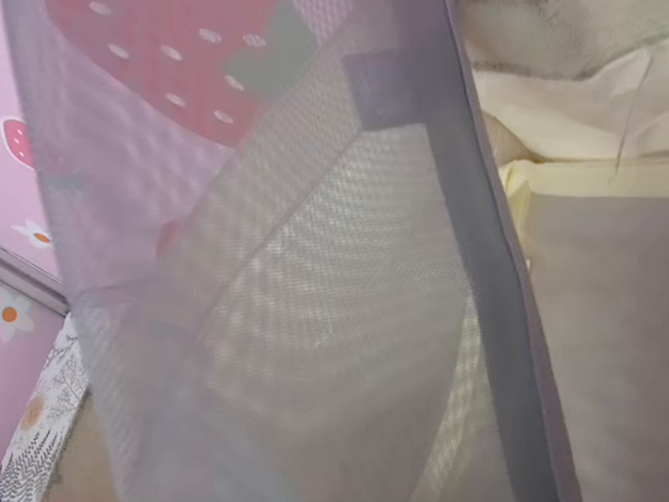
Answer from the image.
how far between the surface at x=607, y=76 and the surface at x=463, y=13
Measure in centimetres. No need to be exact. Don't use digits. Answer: four centimetres
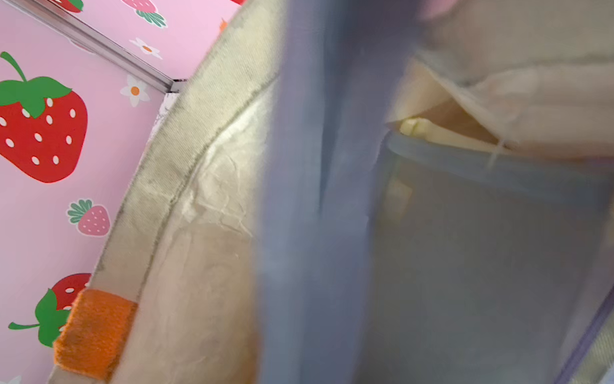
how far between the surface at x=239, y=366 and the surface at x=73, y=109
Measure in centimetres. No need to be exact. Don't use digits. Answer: sixty-seven centimetres
